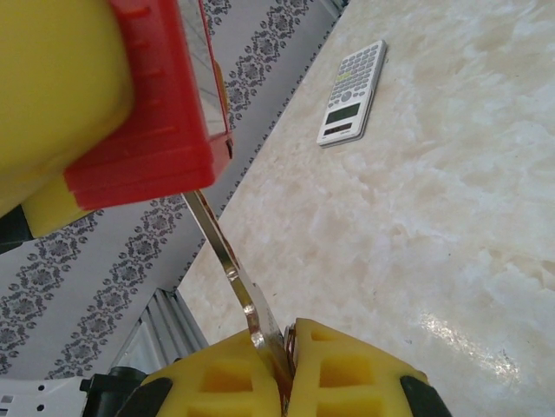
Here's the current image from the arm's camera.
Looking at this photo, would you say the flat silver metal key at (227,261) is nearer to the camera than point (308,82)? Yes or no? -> Yes.
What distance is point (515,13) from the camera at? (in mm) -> The camera is 367 millimetres from point (515,13).
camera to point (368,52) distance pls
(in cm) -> Somewhere near 51.2 centimetres.
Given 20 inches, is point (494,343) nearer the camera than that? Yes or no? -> Yes.
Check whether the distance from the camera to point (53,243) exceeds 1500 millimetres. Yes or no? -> No.
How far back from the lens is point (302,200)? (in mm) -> Its depth is about 492 millimetres.
